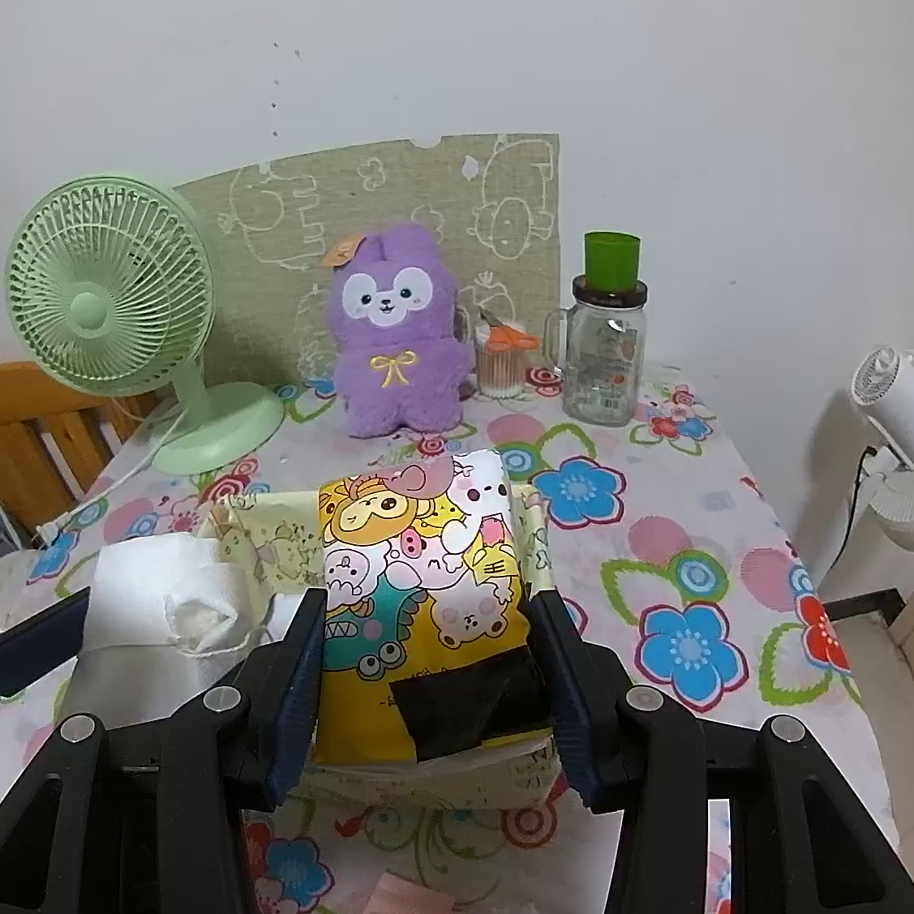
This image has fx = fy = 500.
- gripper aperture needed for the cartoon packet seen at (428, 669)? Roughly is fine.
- 43 millimeters
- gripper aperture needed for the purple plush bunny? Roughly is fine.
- 118 millimeters
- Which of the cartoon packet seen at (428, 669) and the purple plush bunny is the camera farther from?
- the purple plush bunny
